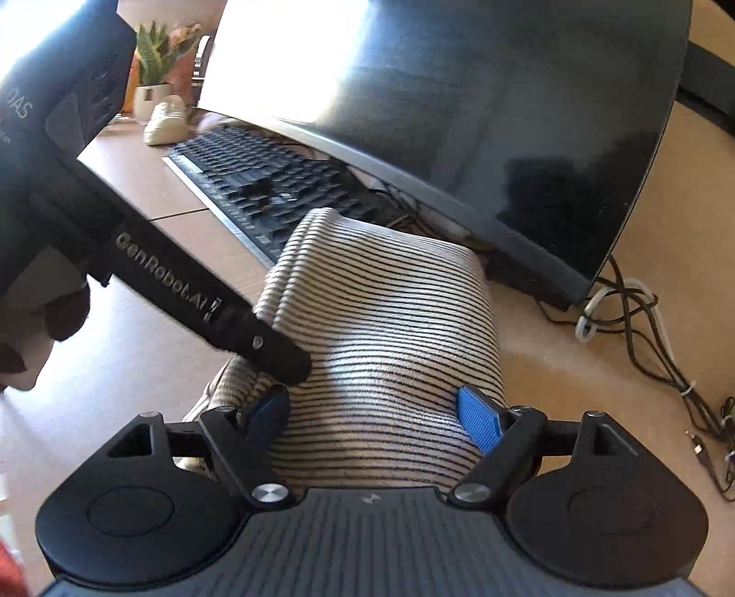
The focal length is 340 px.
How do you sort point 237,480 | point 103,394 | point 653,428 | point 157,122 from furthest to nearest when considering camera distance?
point 157,122, point 653,428, point 103,394, point 237,480

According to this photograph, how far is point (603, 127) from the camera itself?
0.161 metres

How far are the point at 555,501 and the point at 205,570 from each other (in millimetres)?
61

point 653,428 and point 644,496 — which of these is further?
point 653,428

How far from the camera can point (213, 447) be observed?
0.237 ft

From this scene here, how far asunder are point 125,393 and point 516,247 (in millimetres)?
275

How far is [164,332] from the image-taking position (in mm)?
210

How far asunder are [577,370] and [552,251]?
148 mm

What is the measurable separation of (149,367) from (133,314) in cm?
5.8

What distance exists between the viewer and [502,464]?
67 mm

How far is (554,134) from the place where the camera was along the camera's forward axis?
186 mm

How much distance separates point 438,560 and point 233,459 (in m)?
0.049

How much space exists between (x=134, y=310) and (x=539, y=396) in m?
0.330

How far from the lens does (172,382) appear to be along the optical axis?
18.3cm

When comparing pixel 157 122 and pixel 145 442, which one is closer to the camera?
pixel 145 442

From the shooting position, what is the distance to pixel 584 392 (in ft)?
0.877

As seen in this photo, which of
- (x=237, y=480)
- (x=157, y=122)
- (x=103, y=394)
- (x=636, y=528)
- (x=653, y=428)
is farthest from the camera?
(x=157, y=122)

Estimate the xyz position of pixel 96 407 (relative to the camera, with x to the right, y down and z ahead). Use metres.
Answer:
(-0.170, 0.054, 0.149)

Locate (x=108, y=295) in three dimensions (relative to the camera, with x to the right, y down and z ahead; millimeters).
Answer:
(-223, -18, 218)

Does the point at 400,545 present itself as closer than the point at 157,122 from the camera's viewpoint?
Yes

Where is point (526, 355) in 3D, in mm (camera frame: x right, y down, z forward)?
(134, 34, 290)

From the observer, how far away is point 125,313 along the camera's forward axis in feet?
0.689

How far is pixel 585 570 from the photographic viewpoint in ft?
0.113
